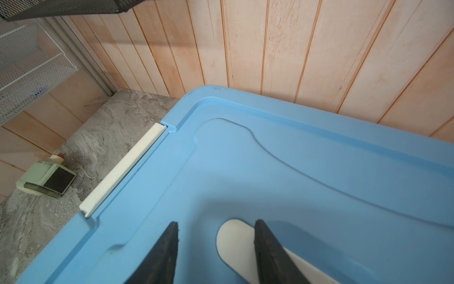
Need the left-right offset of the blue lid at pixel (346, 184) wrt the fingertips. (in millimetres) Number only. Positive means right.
89
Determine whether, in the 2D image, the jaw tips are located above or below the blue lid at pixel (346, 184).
below
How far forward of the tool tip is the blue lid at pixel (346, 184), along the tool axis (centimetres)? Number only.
2.0
